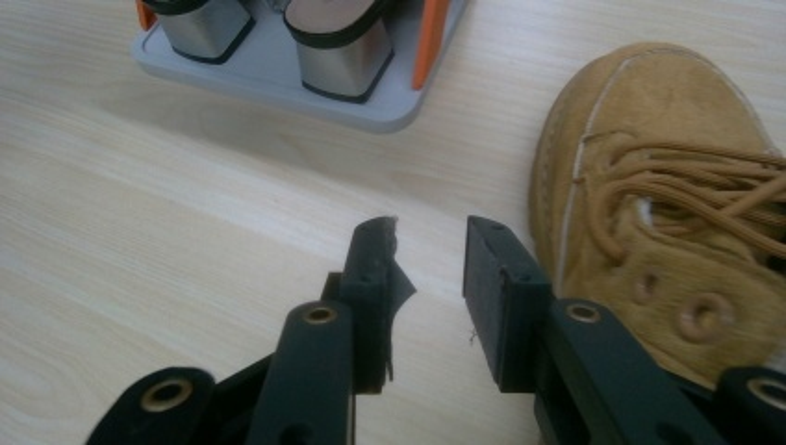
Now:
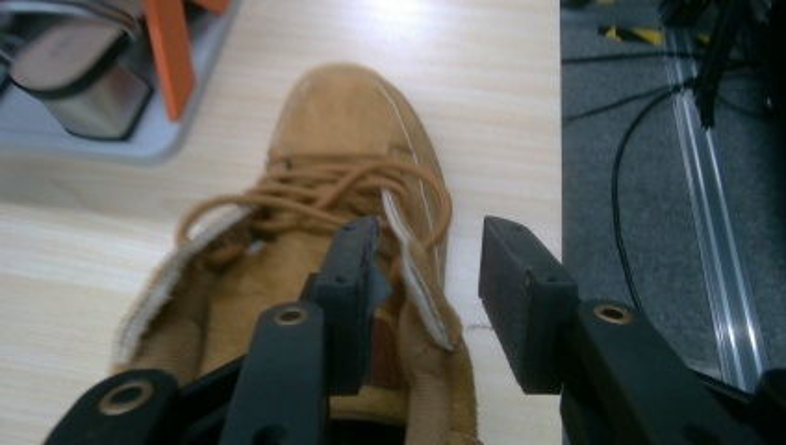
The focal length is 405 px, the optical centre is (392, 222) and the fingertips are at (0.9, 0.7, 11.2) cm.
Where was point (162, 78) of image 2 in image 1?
[420, 40]
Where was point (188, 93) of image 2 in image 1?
[432, 61]
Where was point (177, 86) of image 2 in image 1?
[430, 51]
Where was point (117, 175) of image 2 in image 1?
[346, 138]
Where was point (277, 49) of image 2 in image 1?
[523, 25]
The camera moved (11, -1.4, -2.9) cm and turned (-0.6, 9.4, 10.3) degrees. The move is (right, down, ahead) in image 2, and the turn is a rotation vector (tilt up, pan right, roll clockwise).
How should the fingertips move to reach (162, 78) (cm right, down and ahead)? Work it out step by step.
Same point in image 1: (420, 40)
Lens distortion: small
Corrected for the turn = (420, 40) rotated by (0.6, -9.4, -10.3) degrees = (320, 37)
Parallax in x = 320 - 162 = 158 px
Pixels from centre = 320 - 392 = -72 px
Depth = (focal length * move right - pixels from centre * move ahead) / parallax = (405 * 11 - (-72) * (-2.9)) / 158 = (4455 - 208.8) / 158 = 4246.2 / 158 = 26.9 cm
Right of the camera: about -15.4 cm
Down from the camera: about -9.7 cm
From the fingertips = (right, down, depth) - fingertips = (-15.4, -9.7, 26.9) - (0.9, 0.7, 11.2) = (-16.3, -10.4, 15.7) cm
Between the fingers? no
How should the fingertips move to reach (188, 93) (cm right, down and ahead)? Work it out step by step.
Same point in image 1: (432, 61)
Lens distortion: small
Corrected for the turn = (432, 61) rotated by (0.6, -9.4, -10.3) degrees = (336, 57)
Parallax in x = 336 - 188 = 148 px
Pixels from centre = 336 - 392 = -56 px
Depth = (focal length * move right - pixels from centre * move ahead) / parallax = (405 * 11 - (-56) * (-2.9)) / 148 = (4455 - 162.4) / 148 = 4292.6 / 148 = 29.0 cm
Right of the camera = (x - centre x) * depth / focal length = (188 - 392) * 29.0 / 405 = -14.6 cm
Down from the camera = (y - centre y) * depth / focal length = (93 - 222) * 29.0 / 405 = -9.2 cm
From the fingertips = (right, down, depth) - fingertips = (-14.6, -9.2, 29.0) - (0.9, 0.7, 11.2) = (-15.5, -9.9, 17.8) cm
Between the fingers? no
